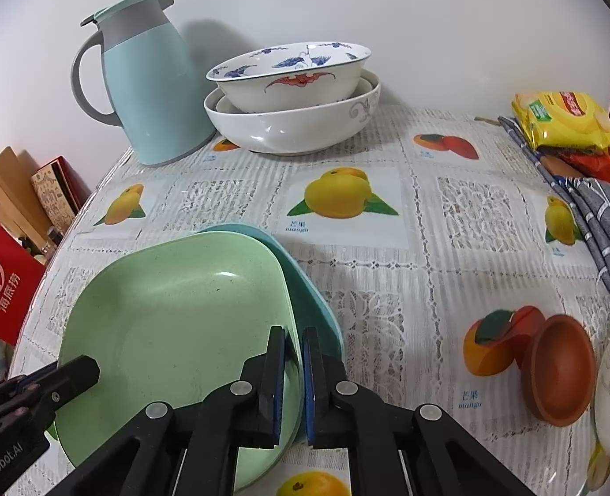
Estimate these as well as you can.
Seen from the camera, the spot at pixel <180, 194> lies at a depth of 26.1 cm.
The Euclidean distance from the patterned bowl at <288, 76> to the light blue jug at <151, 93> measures 17.9 cm.
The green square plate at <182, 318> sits 15.3 cm from the camera.
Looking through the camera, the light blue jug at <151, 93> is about 24.6 cm away.
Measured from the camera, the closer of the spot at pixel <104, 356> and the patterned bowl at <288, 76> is the spot at pixel <104, 356>.
